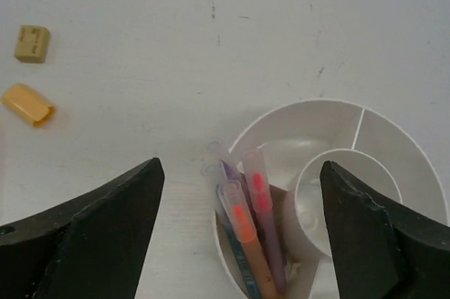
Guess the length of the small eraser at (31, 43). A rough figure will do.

4 centimeters

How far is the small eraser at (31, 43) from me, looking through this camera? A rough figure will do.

32 centimeters

